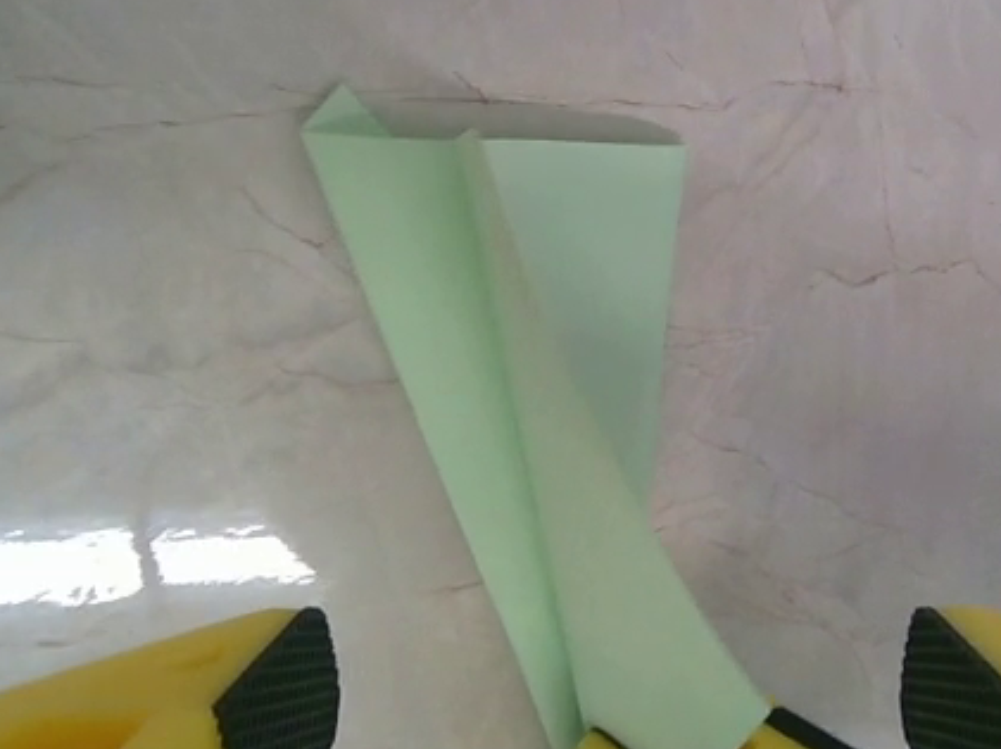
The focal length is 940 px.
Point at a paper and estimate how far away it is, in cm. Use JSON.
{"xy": [510, 257], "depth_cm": 17.4}
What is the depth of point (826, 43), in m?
0.22
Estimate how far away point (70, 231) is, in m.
0.14
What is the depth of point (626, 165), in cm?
19.2
